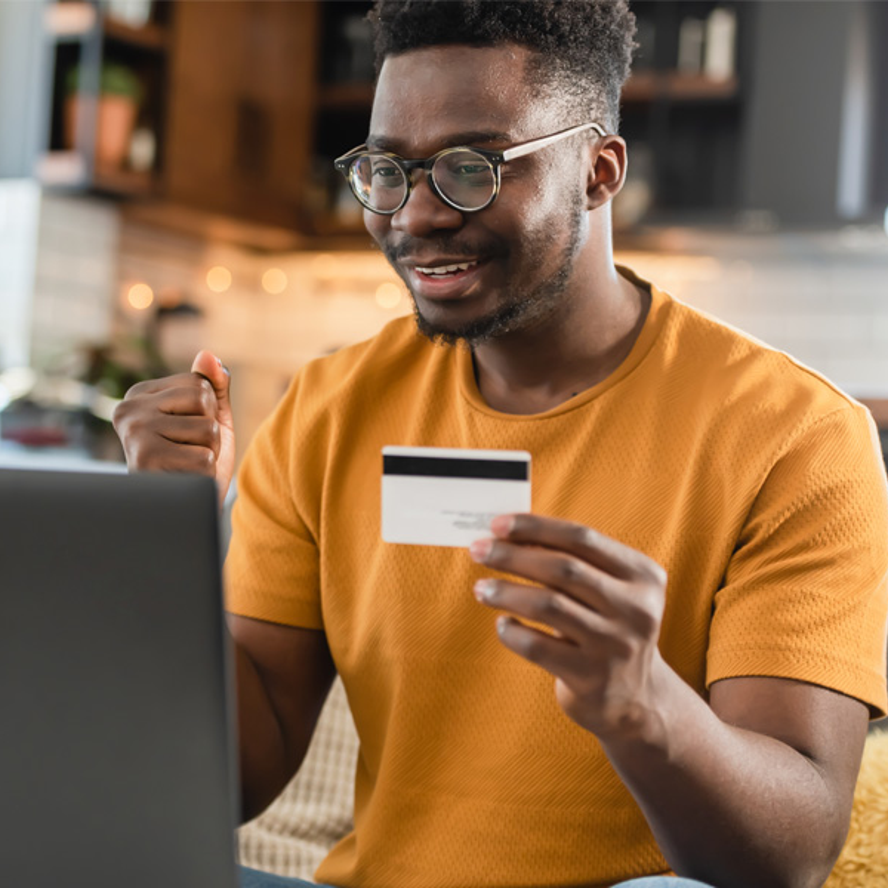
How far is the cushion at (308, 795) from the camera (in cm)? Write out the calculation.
Edge pixels: (346, 694), (239, 860)
Physical size ≈ 21.8 cm
Apparent size = √((346 − 239)² + (860 − 694)²) = 197 px
Focal length ≈ 1410 px
Distance = focal length × physical size / apparent size = 1410 × 21.8 / 197 = 156.0 cm
